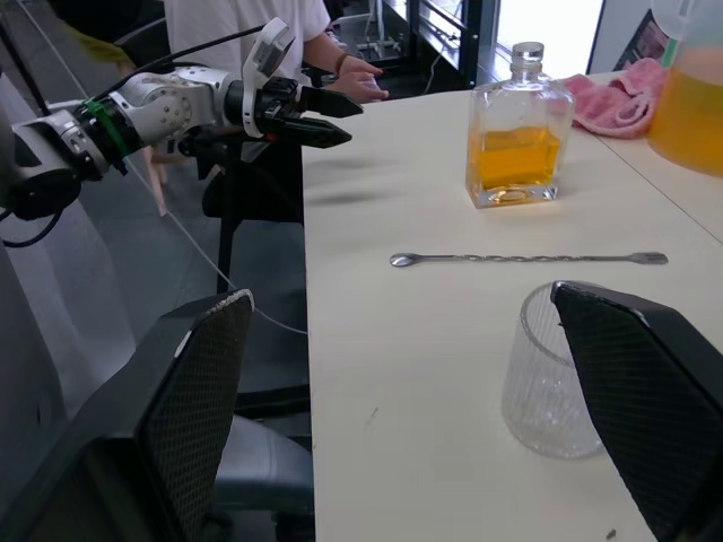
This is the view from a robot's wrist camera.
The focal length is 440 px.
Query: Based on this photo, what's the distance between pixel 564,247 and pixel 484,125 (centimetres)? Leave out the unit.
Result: 14
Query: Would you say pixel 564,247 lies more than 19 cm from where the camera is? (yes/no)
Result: yes
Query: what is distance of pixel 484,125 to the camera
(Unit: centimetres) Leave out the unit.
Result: 43
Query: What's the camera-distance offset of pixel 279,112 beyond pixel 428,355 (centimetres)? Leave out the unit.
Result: 11
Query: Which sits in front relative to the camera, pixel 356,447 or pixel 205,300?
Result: pixel 205,300
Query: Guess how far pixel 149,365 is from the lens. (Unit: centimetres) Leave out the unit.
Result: 6
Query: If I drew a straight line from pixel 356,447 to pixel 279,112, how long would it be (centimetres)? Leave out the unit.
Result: 33
